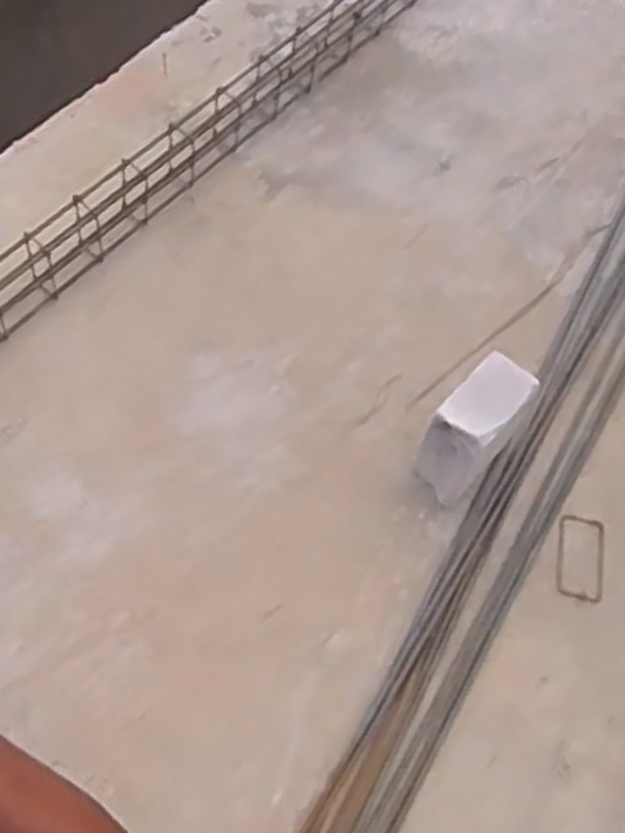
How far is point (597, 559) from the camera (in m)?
1.66
